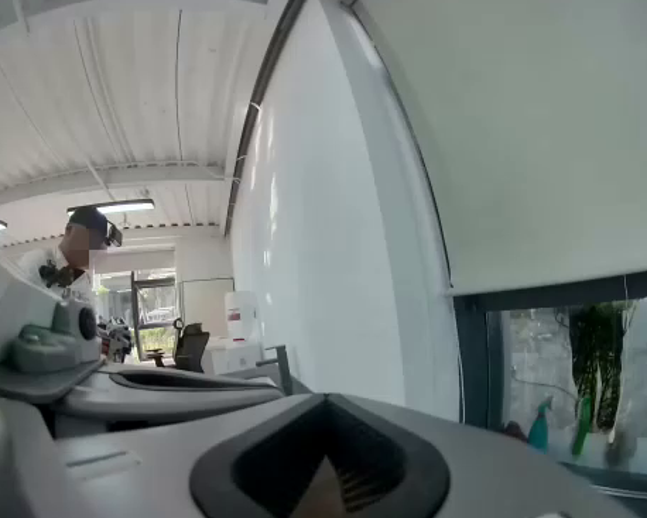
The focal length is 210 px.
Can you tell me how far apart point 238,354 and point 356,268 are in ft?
4.510

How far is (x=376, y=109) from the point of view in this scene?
589mm

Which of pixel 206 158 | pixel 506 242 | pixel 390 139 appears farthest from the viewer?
pixel 206 158

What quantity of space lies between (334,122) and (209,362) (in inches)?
89.62

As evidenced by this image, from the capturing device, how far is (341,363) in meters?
0.588

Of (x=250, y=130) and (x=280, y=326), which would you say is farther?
(x=250, y=130)

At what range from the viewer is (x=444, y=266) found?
0.504 metres

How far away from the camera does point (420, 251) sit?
49.6 cm

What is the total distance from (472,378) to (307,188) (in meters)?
0.857

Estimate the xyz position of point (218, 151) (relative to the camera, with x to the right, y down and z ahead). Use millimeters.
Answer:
(-1276, -1350, 2392)

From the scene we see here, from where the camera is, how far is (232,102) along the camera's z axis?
5.931 feet

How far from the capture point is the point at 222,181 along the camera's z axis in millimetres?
2711

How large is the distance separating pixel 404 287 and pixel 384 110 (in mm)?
563

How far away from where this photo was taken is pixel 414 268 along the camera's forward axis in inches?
18.52

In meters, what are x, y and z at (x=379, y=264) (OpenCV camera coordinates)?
(0.123, 0.011, 0.464)

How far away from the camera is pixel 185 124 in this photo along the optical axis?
1906mm

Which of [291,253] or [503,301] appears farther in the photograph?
[291,253]

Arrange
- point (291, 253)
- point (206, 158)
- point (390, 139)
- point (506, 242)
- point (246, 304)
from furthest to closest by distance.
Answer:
1. point (206, 158)
2. point (246, 304)
3. point (291, 253)
4. point (390, 139)
5. point (506, 242)

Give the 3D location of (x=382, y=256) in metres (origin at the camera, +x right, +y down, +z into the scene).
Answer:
(0.128, -0.008, 0.458)

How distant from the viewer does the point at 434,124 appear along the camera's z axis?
51.9 centimetres

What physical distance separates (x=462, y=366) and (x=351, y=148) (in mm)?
670

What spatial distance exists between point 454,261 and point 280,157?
3.500ft

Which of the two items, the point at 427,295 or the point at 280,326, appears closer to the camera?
the point at 427,295
